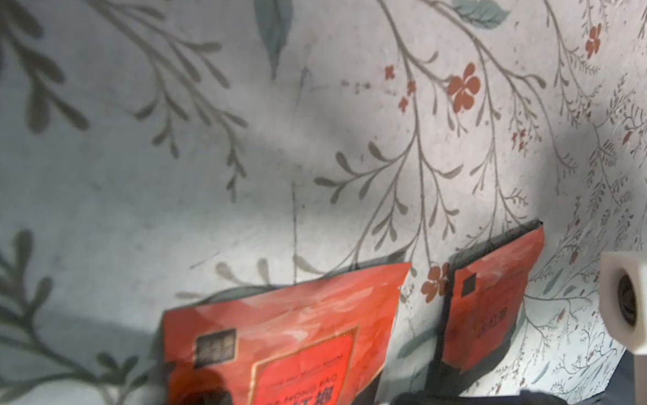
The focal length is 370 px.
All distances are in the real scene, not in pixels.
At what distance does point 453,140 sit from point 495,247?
7.1cm

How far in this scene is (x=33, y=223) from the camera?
71 mm

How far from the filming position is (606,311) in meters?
0.145

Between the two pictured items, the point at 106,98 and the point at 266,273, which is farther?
the point at 266,273

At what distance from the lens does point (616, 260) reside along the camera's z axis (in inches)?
5.31

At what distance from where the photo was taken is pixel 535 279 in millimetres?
212

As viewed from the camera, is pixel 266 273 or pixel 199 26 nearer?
pixel 199 26

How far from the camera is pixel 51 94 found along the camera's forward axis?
6.6cm

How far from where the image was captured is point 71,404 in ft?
0.286

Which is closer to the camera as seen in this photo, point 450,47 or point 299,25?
point 299,25

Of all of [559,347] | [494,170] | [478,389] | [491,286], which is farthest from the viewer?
[559,347]

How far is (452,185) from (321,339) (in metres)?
0.069

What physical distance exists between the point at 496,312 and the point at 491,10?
0.134 meters

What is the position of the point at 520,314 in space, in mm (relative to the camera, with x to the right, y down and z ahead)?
(123, 65, 217)

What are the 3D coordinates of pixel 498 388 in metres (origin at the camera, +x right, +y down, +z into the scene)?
(0.121, 0.119, 0.243)

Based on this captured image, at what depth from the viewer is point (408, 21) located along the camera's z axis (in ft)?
0.318

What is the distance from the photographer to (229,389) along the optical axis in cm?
10.5

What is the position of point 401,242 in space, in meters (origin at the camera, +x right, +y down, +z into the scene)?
(0.028, 0.013, 0.129)

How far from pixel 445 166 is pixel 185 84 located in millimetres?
87

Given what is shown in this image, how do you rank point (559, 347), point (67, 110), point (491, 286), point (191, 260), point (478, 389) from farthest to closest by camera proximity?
point (559, 347), point (478, 389), point (491, 286), point (191, 260), point (67, 110)

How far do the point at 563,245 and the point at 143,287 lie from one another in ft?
0.764

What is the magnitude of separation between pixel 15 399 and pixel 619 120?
27.4 centimetres

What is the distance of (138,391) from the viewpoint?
0.094 metres
